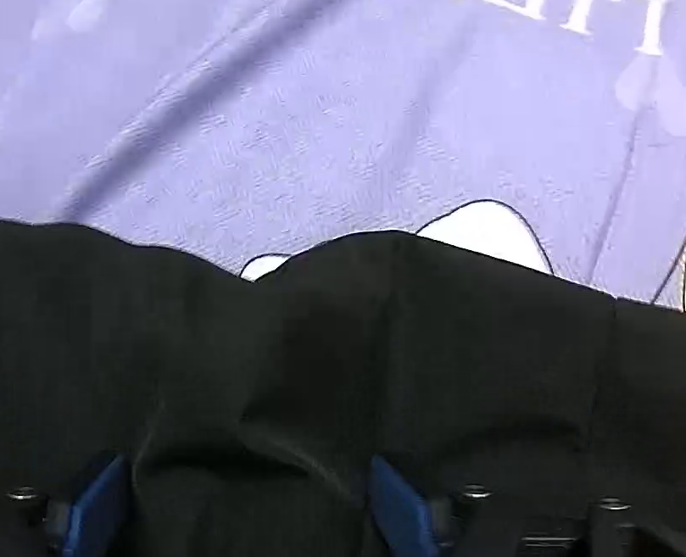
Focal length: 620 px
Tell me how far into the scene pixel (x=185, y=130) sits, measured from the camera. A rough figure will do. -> approx. 187 mm
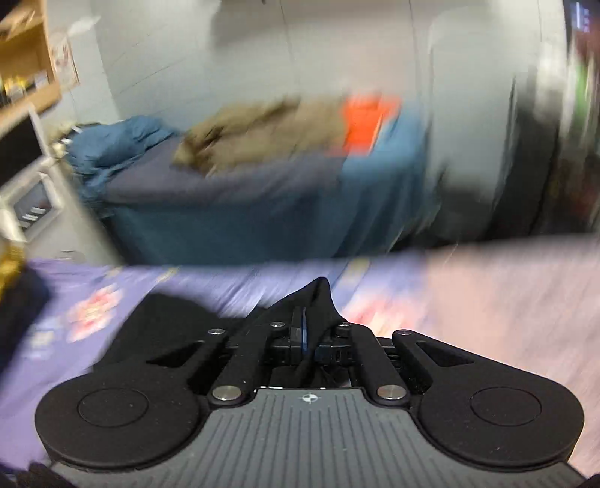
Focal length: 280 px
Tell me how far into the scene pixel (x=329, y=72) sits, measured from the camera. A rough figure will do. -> approx. 1143 mm
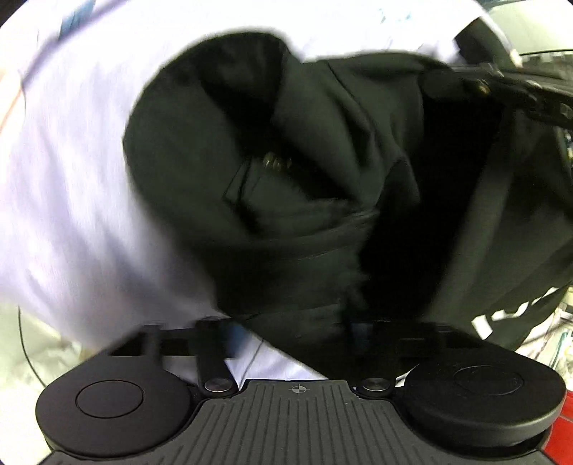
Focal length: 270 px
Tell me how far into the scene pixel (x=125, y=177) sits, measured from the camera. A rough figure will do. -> approx. 134 mm
